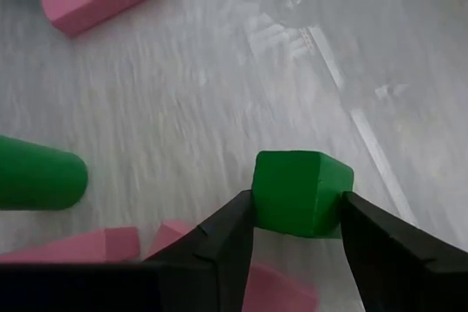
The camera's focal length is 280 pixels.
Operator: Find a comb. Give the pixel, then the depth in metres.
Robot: no comb visible
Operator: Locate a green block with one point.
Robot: (302, 191)
